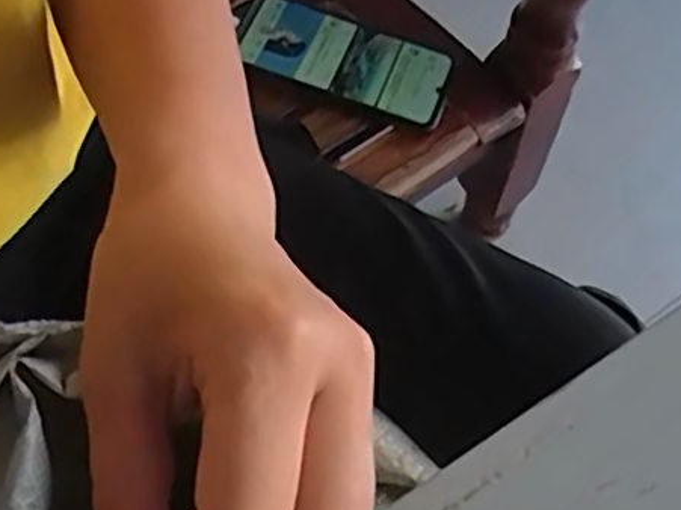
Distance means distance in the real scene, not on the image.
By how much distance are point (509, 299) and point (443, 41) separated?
0.359 m

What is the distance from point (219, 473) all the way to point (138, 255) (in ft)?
0.221

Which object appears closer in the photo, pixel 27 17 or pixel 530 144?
pixel 27 17

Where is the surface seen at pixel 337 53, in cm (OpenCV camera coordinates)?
(-0.2, -16.0, 69.3)

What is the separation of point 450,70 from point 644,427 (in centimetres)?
44.1

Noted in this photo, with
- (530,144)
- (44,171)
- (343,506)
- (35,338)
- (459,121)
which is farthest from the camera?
(530,144)

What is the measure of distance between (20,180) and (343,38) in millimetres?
369

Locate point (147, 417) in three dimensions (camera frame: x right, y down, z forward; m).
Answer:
(-0.044, 0.037, 0.199)

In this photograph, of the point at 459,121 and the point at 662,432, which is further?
the point at 459,121

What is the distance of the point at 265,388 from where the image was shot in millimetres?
174

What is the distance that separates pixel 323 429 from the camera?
18.1 centimetres

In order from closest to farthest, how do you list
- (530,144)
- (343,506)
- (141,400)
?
(343,506) → (141,400) → (530,144)

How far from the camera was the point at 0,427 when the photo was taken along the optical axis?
1.440 ft

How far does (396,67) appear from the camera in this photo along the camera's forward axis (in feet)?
2.234

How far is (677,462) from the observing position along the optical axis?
0.971 feet

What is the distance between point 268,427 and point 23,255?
330 millimetres

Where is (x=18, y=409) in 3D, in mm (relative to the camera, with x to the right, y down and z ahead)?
(-162, 78, 440)

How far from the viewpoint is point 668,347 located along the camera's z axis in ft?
1.030

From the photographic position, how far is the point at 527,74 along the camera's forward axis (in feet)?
2.229

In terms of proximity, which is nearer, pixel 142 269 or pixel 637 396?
pixel 142 269

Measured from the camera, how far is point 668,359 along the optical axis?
12.27 inches

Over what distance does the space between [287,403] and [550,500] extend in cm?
14.7

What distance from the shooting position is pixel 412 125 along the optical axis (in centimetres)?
66.0
